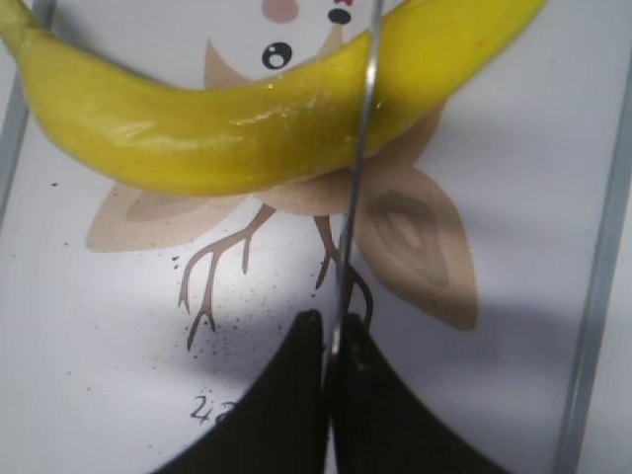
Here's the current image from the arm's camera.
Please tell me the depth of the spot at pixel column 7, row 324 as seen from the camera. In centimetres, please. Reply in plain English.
From where the picture was taken, the spot at pixel column 7, row 324 is about 16.6 centimetres away.
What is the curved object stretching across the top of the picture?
A yellow banana
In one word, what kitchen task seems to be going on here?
Cutting
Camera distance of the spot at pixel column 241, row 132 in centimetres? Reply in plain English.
The estimated depth of the spot at pixel column 241, row 132 from the camera is 13.6 centimetres.
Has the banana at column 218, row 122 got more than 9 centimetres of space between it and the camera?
Yes.
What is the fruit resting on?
A white board with a printed picture
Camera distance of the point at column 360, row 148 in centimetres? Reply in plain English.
The estimated depth of the point at column 360, row 148 from the camera is 13.9 centimetres.
